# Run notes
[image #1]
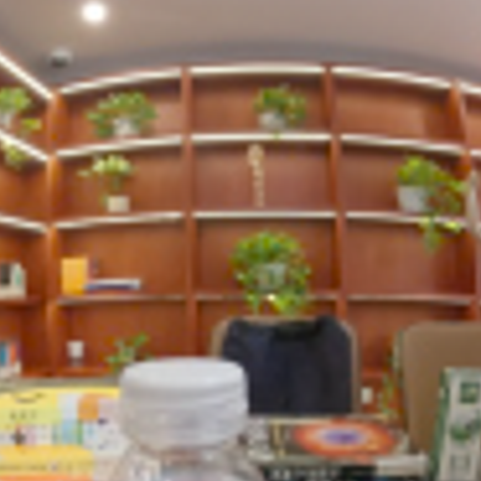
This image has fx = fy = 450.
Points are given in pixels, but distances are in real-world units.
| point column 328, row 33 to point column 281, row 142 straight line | 72 centimeters |
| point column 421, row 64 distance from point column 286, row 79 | 87 centimeters |
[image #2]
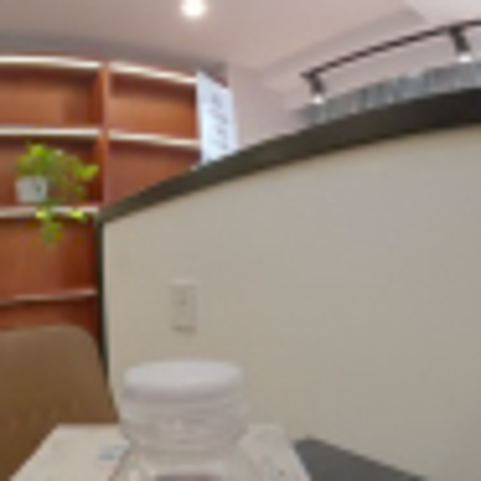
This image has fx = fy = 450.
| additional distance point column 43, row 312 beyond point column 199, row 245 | 137 centimeters |
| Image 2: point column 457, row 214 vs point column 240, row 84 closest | point column 457, row 214 |
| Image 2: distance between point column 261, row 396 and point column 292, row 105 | 267 centimeters |
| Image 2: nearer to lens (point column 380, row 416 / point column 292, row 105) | point column 380, row 416 |
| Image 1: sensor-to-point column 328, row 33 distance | 233 centimeters |
